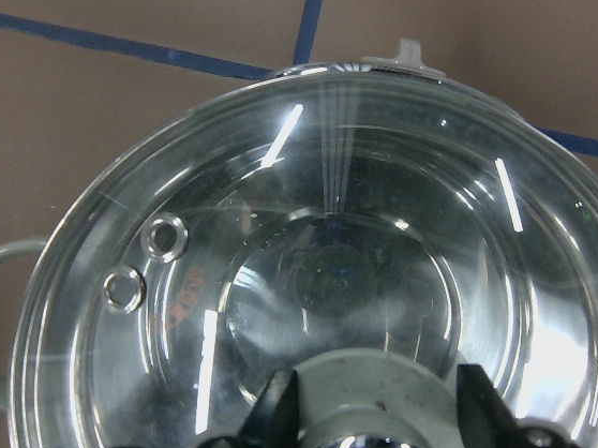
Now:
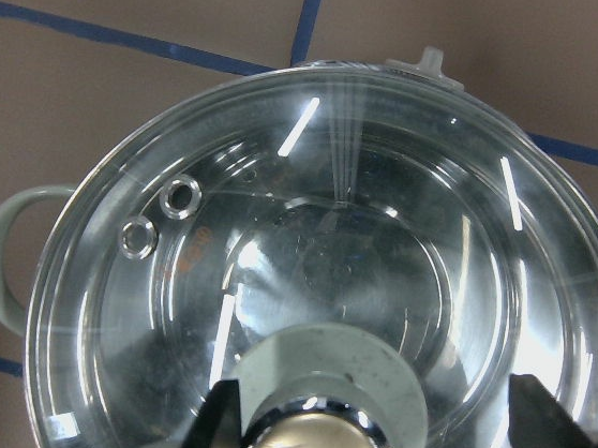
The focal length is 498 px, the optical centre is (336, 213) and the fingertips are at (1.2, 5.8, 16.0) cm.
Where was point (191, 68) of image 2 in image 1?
[191, 73]
